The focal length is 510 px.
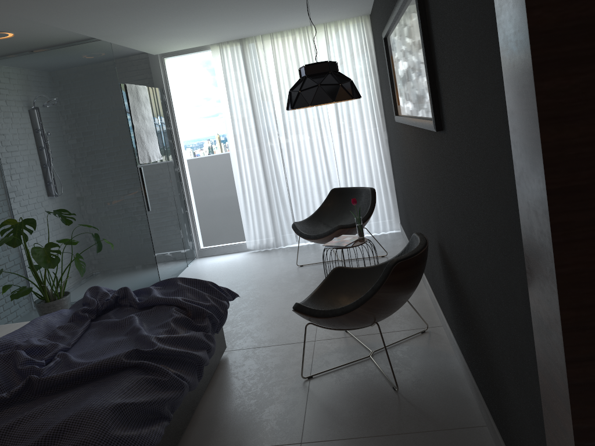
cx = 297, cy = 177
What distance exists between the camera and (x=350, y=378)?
291 cm

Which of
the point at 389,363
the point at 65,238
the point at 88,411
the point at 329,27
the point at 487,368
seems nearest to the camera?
the point at 88,411

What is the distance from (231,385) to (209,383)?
162 millimetres

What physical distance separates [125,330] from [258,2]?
2.76 m

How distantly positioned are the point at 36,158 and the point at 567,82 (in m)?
5.39

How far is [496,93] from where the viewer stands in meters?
1.42

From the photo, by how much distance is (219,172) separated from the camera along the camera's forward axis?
245 inches

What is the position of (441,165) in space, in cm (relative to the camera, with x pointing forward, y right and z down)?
(250, 70, -6)

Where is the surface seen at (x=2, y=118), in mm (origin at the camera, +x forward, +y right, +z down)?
(5083, -2921, -579)

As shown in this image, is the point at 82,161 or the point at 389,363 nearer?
the point at 389,363

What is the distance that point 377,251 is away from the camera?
5.34 metres

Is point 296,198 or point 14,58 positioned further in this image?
point 296,198

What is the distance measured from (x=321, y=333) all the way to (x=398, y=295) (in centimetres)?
103

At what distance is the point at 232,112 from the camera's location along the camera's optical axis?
5.96m

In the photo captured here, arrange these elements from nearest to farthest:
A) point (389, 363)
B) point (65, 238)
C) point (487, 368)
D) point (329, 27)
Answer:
point (487, 368) < point (389, 363) < point (65, 238) < point (329, 27)

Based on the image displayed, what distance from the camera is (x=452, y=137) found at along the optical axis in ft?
6.97

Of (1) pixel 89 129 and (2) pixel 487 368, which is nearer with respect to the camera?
(2) pixel 487 368

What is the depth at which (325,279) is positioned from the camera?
11.2ft

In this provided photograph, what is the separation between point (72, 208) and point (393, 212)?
3.48 m

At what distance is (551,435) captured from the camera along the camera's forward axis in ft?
2.26

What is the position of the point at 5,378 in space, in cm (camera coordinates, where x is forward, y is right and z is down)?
(239, -136, 94)

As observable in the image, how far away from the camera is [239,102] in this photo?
5931 mm

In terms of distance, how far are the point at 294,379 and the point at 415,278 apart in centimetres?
94
